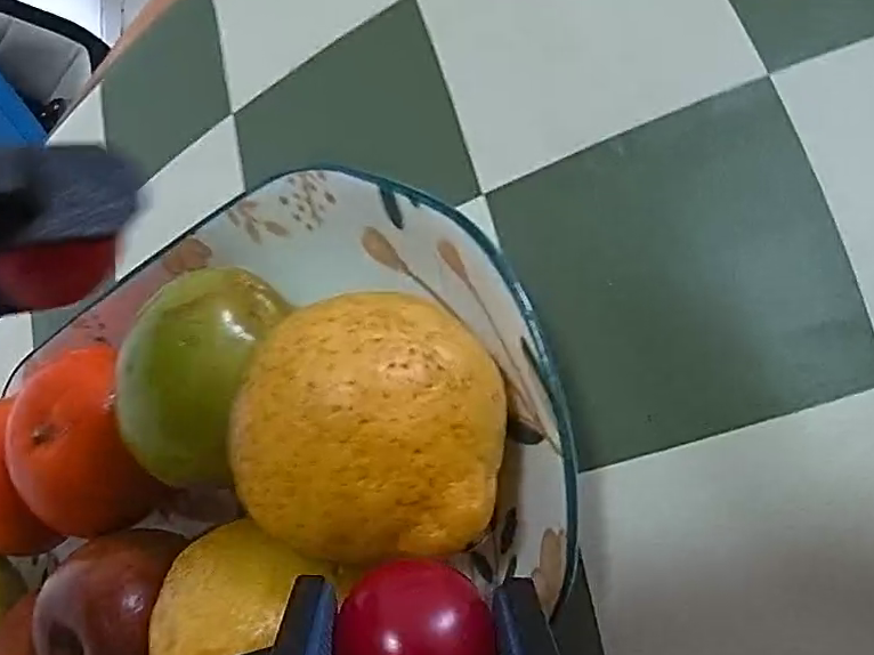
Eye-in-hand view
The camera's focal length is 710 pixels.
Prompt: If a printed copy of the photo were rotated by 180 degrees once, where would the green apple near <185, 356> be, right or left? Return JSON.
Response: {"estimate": "right"}

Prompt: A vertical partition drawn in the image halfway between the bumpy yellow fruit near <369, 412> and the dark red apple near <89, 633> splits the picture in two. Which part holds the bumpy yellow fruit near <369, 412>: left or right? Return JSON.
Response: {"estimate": "right"}

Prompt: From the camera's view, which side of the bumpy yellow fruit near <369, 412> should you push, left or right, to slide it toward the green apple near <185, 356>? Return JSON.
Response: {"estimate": "right"}

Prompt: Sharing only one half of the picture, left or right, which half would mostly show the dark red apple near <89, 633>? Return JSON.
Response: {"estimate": "left"}

